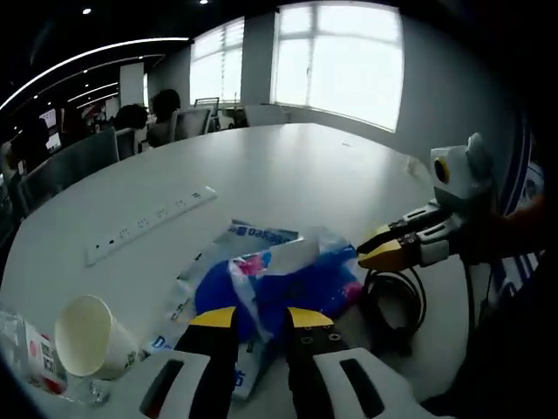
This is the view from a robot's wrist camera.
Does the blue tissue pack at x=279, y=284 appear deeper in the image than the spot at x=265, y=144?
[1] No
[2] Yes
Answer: [1]
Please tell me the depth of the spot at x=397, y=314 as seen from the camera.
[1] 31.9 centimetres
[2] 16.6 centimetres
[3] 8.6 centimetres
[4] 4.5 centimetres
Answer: [2]
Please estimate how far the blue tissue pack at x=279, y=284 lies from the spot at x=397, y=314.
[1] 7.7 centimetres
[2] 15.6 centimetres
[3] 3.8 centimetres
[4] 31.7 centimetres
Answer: [2]
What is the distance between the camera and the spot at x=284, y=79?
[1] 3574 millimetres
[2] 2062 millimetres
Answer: [2]
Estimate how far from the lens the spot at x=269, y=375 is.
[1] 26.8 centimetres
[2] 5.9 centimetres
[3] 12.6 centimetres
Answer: [3]
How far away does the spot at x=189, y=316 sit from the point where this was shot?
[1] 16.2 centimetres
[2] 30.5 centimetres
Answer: [1]
